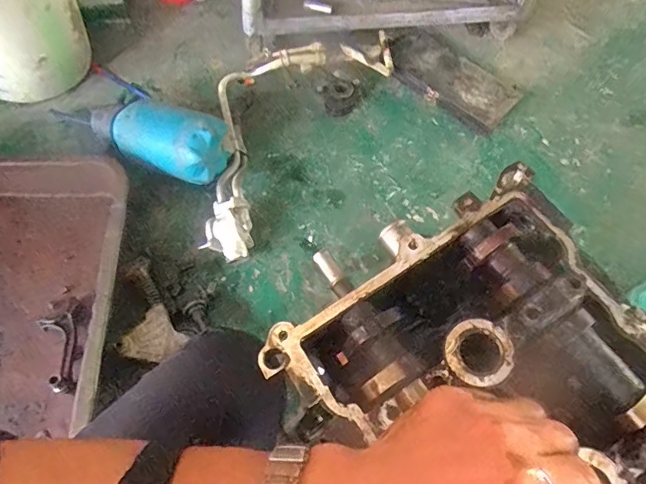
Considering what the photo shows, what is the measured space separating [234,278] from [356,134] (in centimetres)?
43.2

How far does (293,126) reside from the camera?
41.31 inches

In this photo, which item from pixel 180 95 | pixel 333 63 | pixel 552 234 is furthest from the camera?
pixel 180 95

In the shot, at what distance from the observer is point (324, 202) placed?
3.167ft

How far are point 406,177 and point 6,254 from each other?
0.807 metres

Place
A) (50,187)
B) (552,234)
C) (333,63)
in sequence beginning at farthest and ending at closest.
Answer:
1. (333,63)
2. (50,187)
3. (552,234)

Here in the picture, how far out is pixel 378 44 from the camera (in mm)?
1106

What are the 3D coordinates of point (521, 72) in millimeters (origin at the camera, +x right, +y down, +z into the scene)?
(483, -413, 1144)

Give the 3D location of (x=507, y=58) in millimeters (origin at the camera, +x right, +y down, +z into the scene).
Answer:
(455, -451, 1157)

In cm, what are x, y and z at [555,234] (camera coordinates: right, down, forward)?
(15.5, -0.5, 31.3)

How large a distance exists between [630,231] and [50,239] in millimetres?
1170

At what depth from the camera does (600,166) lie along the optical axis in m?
1.053

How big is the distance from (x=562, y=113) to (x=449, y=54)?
0.301 m

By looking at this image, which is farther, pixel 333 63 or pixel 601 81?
pixel 601 81

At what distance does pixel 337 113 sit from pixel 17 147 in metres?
0.711

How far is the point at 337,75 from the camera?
1.063m

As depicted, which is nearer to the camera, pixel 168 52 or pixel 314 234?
pixel 314 234

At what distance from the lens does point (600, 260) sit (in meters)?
0.936

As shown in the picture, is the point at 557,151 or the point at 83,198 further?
the point at 557,151

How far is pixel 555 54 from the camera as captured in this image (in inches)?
46.80

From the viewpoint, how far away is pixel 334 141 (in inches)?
41.04

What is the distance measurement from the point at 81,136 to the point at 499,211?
3.194ft

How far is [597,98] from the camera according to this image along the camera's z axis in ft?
3.735
